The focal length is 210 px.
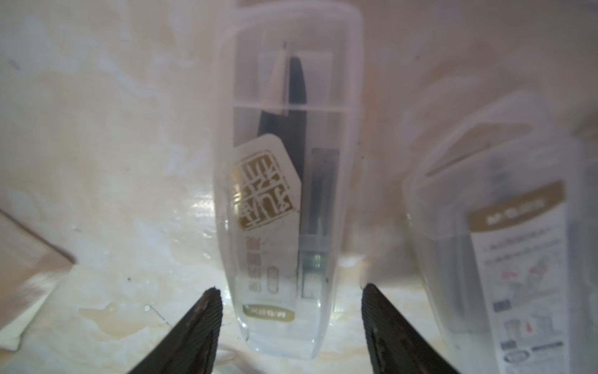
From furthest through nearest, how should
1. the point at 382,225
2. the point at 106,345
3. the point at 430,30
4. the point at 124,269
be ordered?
1. the point at 106,345
2. the point at 124,269
3. the point at 382,225
4. the point at 430,30

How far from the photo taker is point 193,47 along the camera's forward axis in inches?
2.81

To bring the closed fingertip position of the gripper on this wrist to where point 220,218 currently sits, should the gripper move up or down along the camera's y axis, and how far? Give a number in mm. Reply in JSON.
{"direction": "up", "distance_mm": 35}

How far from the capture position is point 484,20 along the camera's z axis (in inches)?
2.43

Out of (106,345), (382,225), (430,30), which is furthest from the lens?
(106,345)

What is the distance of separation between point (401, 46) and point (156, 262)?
139 millimetres

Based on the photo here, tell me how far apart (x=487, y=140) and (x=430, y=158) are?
1.9cm

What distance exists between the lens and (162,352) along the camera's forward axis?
61 mm

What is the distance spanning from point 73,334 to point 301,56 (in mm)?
216

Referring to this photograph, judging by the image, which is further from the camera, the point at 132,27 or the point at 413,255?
the point at 413,255

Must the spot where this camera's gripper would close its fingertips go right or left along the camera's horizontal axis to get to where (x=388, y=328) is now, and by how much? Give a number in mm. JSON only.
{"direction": "right", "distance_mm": 32}

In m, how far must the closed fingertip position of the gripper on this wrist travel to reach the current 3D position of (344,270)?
0.03

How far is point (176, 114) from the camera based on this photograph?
0.264 ft

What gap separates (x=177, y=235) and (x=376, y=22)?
11.4 centimetres

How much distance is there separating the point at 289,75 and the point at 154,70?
49mm

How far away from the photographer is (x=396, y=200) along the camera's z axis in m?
0.08

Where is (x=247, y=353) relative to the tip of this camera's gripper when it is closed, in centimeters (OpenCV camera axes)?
(-2.8, 4.9, 3.5)

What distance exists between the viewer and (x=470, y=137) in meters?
0.07

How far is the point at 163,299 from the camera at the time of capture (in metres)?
0.12

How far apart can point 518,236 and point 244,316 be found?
0.323 ft

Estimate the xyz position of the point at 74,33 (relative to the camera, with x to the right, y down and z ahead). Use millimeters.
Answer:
(-77, -49, 73)

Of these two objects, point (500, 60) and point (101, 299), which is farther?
point (101, 299)

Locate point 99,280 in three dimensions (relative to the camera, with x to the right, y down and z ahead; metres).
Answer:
(-0.110, 0.053, 0.119)

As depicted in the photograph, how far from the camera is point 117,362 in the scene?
0.491ft

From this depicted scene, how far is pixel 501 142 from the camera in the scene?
0.240 ft

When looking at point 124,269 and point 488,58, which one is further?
point 124,269

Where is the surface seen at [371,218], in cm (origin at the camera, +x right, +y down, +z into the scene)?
(3.3, 1.4, 8.8)
